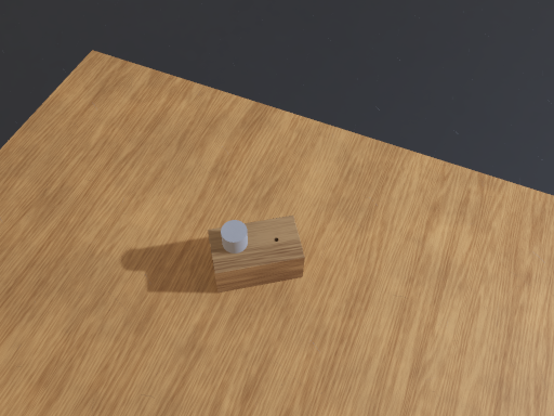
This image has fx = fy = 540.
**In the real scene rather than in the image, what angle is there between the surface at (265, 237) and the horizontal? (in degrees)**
0

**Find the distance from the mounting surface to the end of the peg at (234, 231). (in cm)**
2

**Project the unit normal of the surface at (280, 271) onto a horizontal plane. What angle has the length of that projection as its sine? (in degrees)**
90

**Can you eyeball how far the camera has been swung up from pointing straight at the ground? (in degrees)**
34

